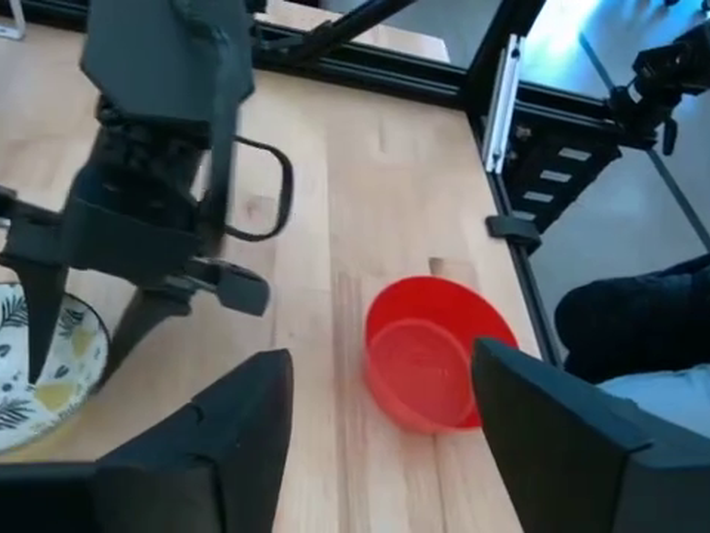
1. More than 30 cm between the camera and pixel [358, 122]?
yes
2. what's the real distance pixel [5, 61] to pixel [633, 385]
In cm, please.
Looks like 90.8 cm.
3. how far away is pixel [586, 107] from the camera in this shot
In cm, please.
About 68.4 cm from the camera.
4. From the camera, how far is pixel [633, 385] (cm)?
The camera is 74.9 cm from pixel [633, 385].
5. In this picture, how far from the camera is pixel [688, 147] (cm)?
Depth: 264.5 cm.
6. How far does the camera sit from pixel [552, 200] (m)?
Close to 0.752 m.
